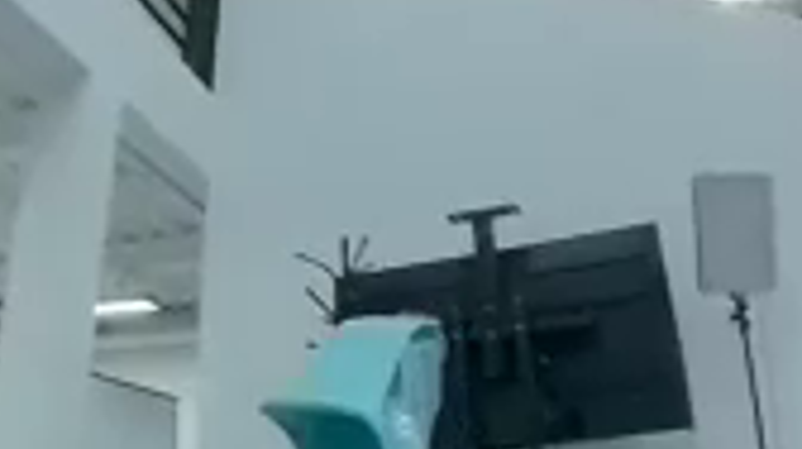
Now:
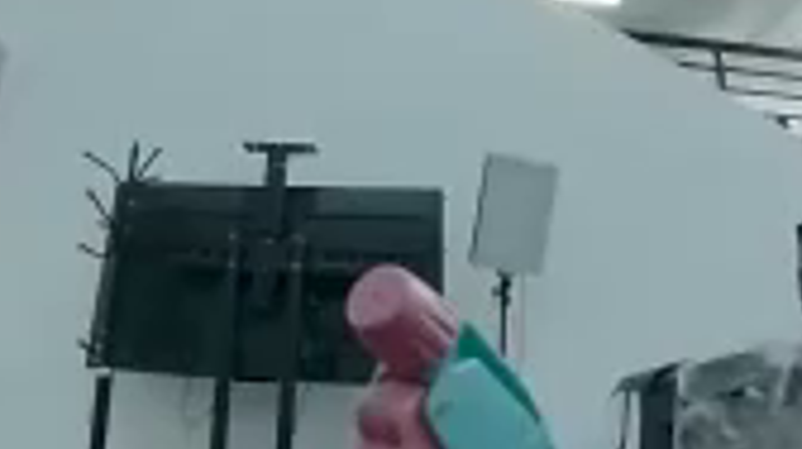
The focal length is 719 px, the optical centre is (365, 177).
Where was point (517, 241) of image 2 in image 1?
[745, 260]
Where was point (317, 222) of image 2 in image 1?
[534, 280]
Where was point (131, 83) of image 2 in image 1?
[330, 180]
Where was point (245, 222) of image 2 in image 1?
[464, 292]
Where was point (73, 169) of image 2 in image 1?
[290, 272]
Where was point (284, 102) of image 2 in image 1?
[479, 166]
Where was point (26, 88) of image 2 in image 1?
[232, 205]
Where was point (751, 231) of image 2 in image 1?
out of view
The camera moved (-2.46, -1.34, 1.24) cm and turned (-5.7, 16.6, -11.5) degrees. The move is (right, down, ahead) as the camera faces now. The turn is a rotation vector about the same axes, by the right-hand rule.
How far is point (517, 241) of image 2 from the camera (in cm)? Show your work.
In image 1: (745, 260)
Lens distortion: too large to triangulate
Depth by eye ≈ 234.0 cm
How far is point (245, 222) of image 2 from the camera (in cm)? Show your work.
In image 1: (464, 292)
Lens distortion: small
Corrected for the turn = (464, 292) rotated by (5.7, -16.6, 11.5) degrees = (238, 216)
Shift in x = 238 − 245 = -7 px, too small to triangulate
Depth by eye ≈ 229.6 cm
